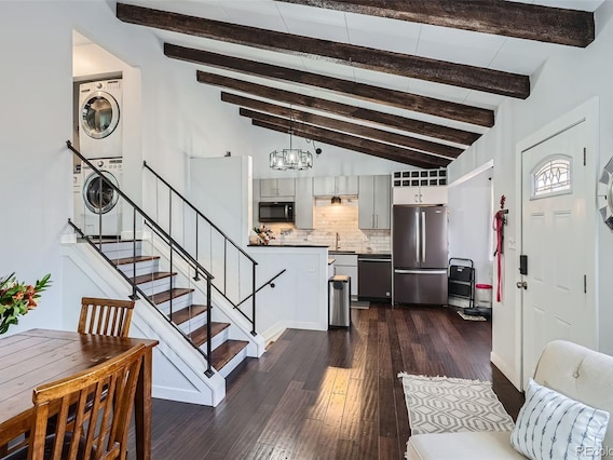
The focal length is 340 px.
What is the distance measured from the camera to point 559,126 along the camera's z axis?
7.91ft

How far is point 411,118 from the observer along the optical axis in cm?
445

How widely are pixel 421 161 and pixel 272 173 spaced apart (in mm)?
3132

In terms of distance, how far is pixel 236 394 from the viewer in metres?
2.94

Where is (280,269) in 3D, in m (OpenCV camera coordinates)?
(-0.39, 0.57, 4.92)

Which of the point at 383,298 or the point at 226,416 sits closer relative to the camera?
the point at 226,416

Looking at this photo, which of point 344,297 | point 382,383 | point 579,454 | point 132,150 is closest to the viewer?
point 579,454

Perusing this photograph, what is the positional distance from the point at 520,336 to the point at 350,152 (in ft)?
16.1

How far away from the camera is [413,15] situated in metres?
2.16

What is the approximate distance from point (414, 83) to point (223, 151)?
3746mm

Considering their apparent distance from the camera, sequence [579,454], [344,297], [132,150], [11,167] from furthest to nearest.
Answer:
[344,297], [132,150], [11,167], [579,454]

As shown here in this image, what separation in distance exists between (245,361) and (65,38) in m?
3.54

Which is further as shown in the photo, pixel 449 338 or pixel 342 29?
pixel 449 338

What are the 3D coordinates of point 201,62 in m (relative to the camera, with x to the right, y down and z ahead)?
(-1.36, -2.16, 4.36)

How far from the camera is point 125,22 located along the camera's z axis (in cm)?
367

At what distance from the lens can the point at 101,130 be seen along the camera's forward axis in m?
4.28

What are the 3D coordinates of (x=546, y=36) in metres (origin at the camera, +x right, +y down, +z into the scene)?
(1.41, -1.14, 2.03)

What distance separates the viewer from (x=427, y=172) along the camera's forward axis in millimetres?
6425

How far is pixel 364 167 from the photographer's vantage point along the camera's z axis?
712cm

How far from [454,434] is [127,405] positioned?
152cm

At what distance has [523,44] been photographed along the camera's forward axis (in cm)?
242

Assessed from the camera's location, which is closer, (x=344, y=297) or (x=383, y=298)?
(x=344, y=297)

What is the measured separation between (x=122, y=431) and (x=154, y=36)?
4515 mm
